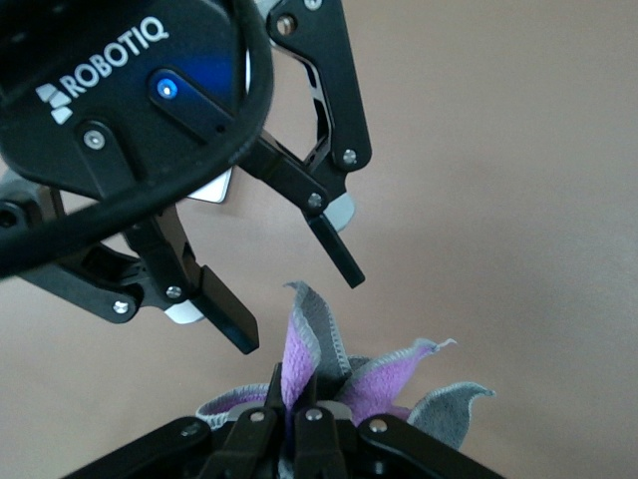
Question: is pixel (549, 100) behind pixel (376, 461) depth-wise
True or false?
Answer: true

Question: How far is pixel (18, 326) from me, looking through this camera? No need to be exact. Write numbers in words.
Answer: sixty-eight centimetres

Question: Along the viewing direction, how far away is pixel (257, 248)? No need to be exact. Write numbers in words.
Answer: fifty-four centimetres

Question: Estimate depth: pixel (149, 277). No need to be exact. Write numbers in words.
Answer: sixteen centimetres

Question: Please tell me the depth of pixel (511, 82) as seen from the camera. No need to be exact. Write numbers in words.
Answer: forty-five centimetres

Question: Checking: how far is pixel (157, 463) from my camera right now? No need to be exact. Write numbers in words.
Answer: ten centimetres

